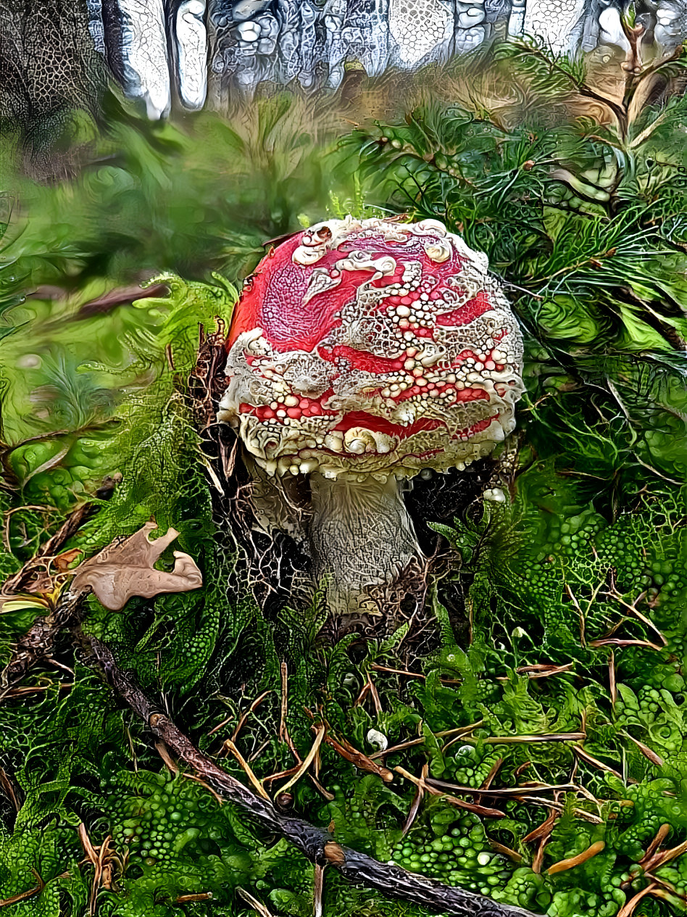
What's the depth of the point at <11, 280> in this frame (millimetres)?
=> Close to 316 mm.
How far away does the fallen twig @ <449, 797> sit from the point where this was shot (millimetres)?
=> It's about 224 mm away.
How far is the amanita muscaria mushroom from me, looking through this camera (millimetres)?
=> Estimated at 228 mm.
From where the camera sits, does the point at <225, 477> lie nearer than the point at <227, 180>? True or false?
=> true
I need to know if the mushroom stem is closer than 130 mm to the camera. True or false?
=> false
Estimate depth: the point at <652, 427>. [millimetres]
=> Around 272 mm.
What is the true 3D distance from the fallen twig @ <449, 797> to the point at <227, 180> (millimetres)?
=> ~205 mm
depth from camera for the dead brown leaf
[millimetres]
=> That's 249 mm.
